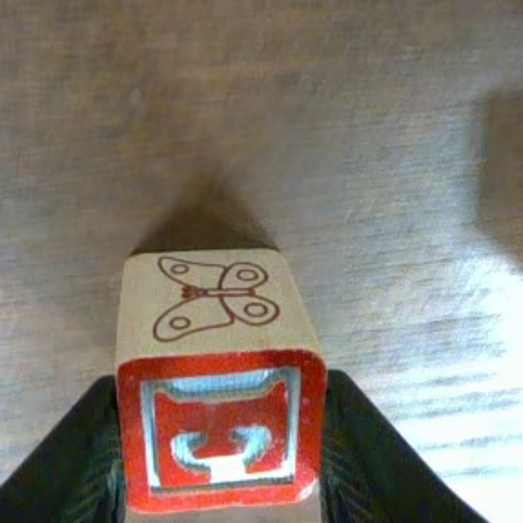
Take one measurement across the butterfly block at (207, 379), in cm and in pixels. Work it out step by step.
Actual size ~ 3.0 cm
Opposite edges: (117, 383), (324, 376)
Size in pixels = sqrt((324 - 117)**2 + (383 - 376)**2) = 207 px
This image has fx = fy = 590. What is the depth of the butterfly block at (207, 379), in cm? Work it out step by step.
Depth = focal length * actual size / size in pixels = 590 * 3.0 / 207 = 8.6 cm
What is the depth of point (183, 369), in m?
0.084
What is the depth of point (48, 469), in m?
0.065
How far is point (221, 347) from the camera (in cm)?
8.4
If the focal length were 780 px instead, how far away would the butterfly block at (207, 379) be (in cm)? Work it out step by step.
Depth = focal length * actual size / size in pixels = 780 * 3.0 / 207 = 11.3 cm
